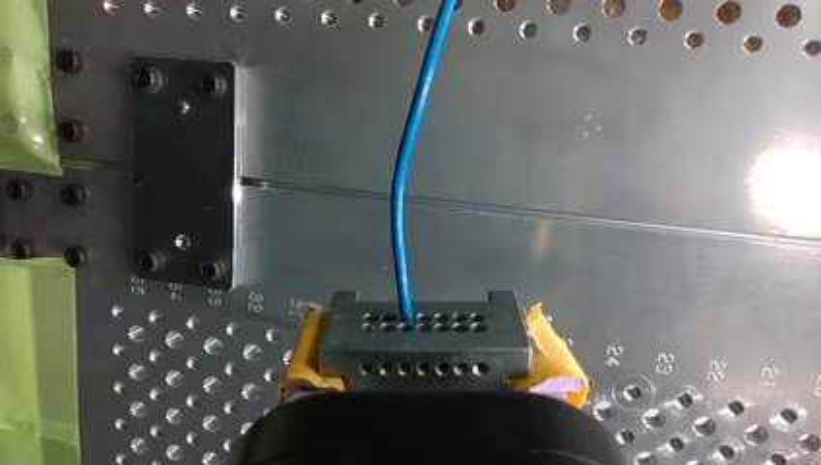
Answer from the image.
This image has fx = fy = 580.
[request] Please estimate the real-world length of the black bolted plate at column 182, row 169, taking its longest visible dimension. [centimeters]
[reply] 9.8 cm
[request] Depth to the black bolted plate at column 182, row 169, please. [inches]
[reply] 10.2 in
